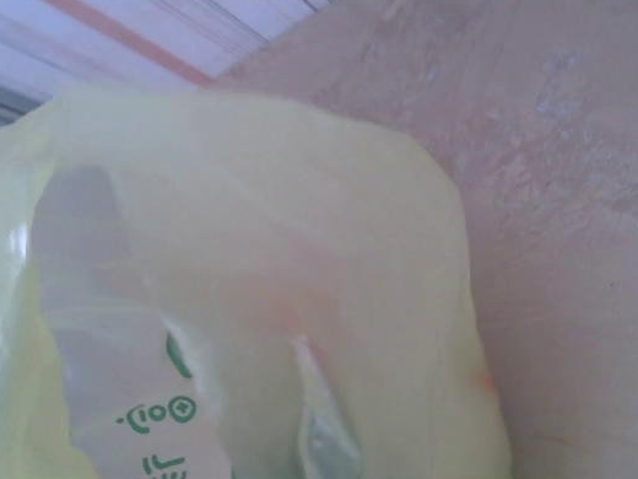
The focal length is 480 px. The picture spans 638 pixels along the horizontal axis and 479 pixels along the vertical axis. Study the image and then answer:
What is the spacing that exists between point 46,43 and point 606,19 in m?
0.671

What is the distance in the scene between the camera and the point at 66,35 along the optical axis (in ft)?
2.117

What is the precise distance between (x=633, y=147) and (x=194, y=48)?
1.807 feet

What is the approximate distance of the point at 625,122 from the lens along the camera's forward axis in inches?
12.56

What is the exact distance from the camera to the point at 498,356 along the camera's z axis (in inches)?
13.37

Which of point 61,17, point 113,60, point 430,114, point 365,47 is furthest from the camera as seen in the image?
point 113,60

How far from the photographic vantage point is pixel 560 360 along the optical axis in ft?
1.024

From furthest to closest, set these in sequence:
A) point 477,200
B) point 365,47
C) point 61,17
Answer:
point 61,17
point 365,47
point 477,200

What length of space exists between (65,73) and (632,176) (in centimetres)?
74.4

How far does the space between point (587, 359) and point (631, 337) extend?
2.9 centimetres

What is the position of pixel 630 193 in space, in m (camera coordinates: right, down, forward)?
(0.200, -0.030, 0.307)

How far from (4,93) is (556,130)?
80.6cm

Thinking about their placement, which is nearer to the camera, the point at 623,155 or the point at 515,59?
the point at 623,155

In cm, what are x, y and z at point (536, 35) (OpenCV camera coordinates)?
(17.1, -16.0, 37.7)

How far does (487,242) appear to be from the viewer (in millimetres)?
367

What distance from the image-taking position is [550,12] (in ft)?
1.227

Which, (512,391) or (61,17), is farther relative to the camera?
(61,17)

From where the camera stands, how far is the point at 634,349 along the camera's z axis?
0.286 metres

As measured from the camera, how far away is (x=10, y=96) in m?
0.775

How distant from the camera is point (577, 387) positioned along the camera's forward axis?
30.2cm

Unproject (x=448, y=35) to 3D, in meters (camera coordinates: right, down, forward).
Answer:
(0.118, -0.185, 0.438)

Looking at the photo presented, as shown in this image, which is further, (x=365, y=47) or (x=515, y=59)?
(x=365, y=47)

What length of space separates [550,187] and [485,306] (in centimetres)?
9.7
